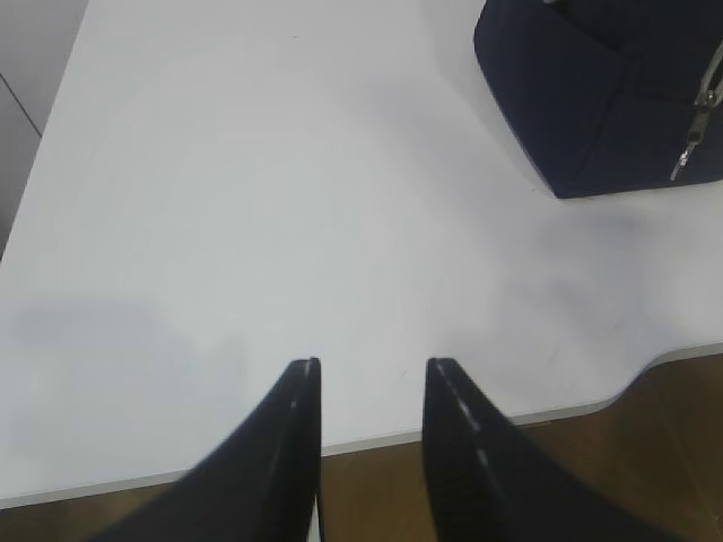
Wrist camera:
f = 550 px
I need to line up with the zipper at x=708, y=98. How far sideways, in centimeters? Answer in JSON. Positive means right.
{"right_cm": 21.8}

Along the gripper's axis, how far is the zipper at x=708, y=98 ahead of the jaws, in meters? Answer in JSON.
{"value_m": 0.273}

